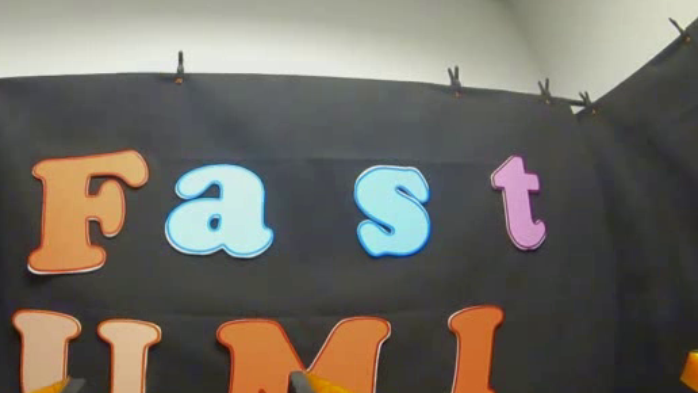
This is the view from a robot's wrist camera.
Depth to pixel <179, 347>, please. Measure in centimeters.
Roughly 58.5 centimeters.
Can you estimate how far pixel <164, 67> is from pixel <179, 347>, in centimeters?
Roughly 62.2 centimeters.
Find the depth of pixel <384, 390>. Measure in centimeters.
Roughly 67.7 centimeters.
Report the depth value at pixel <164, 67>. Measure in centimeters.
Roughly 78.2 centimeters.
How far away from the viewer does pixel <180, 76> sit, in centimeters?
Roughly 77.2 centimeters.
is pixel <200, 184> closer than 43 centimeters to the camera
No.
